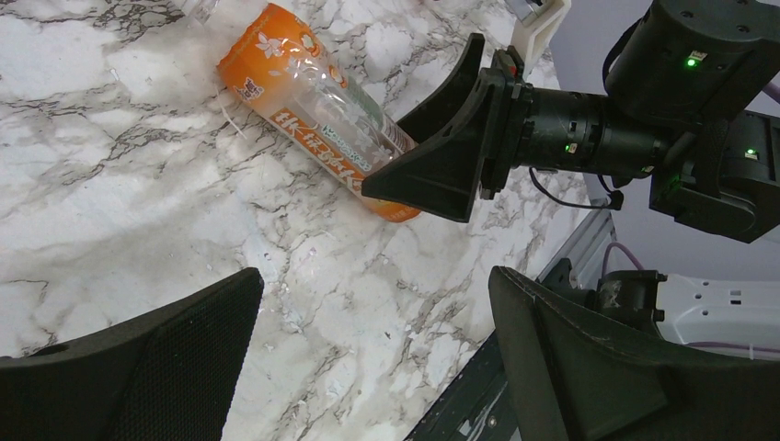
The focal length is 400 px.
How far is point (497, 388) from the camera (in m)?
0.460
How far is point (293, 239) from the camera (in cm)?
29.9
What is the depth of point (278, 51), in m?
0.241
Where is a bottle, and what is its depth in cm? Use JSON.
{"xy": [280, 73], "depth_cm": 24.5}
